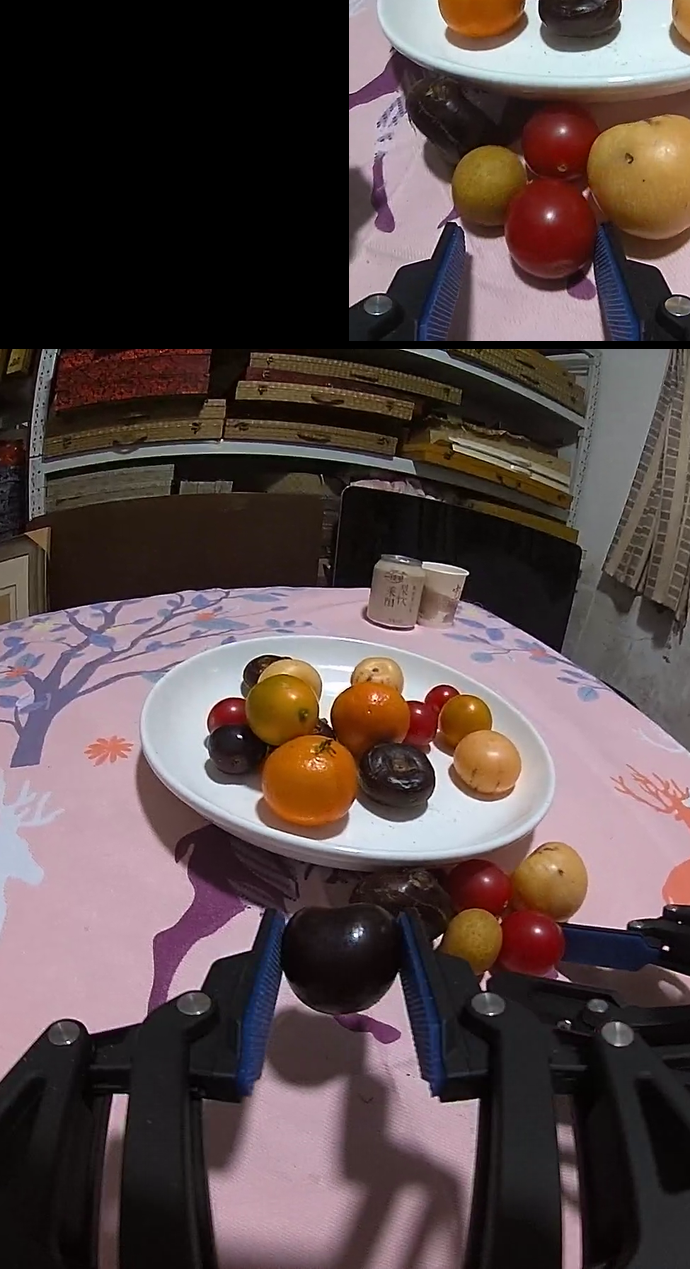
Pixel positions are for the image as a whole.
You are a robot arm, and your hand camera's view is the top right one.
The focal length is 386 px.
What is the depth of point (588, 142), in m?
0.13
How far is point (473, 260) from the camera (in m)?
0.13
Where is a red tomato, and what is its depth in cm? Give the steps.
Pixel: (550, 227)
Edges: (540, 278), (560, 179)
Span in pixels = sqrt((560 - 540)**2 + (278 - 179)**2) = 101 px
Real span ~ 3.2 cm
Distance from the camera = focal length * real span / span in pixels = 386 * 3.2 / 101 = 12.2 cm
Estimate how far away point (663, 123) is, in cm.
11.1
